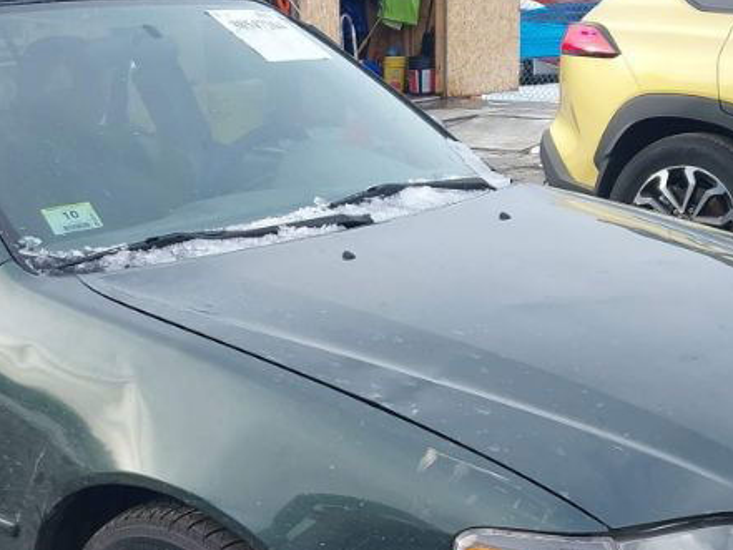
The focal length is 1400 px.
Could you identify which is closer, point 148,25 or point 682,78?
point 148,25

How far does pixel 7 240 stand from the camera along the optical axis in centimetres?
289

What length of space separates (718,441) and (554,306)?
522 millimetres

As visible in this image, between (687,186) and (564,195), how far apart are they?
2.91 metres

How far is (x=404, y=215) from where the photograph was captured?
3.41m

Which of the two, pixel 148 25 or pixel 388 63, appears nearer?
pixel 148 25

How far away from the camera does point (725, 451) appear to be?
2.37 m

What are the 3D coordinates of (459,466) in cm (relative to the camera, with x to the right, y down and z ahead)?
(15, 31, 227)

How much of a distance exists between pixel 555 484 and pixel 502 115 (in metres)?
11.6

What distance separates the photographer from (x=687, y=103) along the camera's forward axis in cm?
646

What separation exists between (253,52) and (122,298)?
4.12 ft

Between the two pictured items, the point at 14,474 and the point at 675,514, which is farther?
the point at 14,474

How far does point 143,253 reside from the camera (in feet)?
9.79

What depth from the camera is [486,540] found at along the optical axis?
2210 millimetres

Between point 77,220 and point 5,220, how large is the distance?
16 cm

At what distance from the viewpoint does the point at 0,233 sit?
2.90 meters

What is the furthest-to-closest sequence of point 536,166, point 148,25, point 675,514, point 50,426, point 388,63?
point 388,63 → point 536,166 → point 148,25 → point 50,426 → point 675,514

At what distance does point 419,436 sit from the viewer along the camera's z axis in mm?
2322

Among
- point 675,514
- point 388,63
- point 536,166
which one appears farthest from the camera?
point 388,63

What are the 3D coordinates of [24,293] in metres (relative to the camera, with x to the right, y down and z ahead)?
(-0.69, 0.04, 2.79)

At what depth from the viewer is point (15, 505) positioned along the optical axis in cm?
277

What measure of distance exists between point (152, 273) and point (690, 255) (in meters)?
1.26

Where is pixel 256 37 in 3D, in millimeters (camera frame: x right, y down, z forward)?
(-305, -651, 3905)
